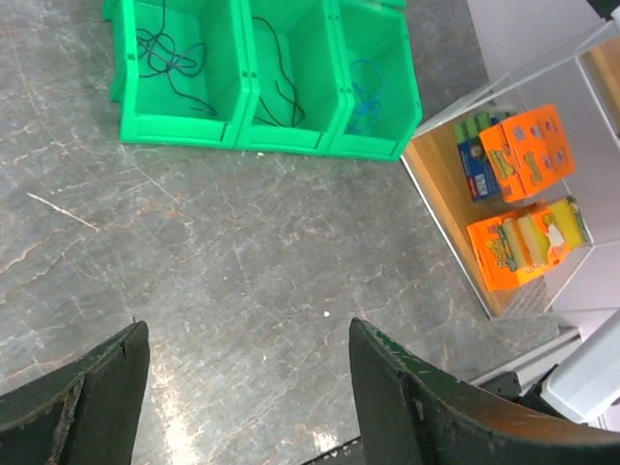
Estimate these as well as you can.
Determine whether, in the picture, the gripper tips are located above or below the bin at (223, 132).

Below

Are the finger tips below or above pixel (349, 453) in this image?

Above

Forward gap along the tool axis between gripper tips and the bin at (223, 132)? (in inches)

13.3 inches

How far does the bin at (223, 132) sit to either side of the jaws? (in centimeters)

Left 2.7 centimeters

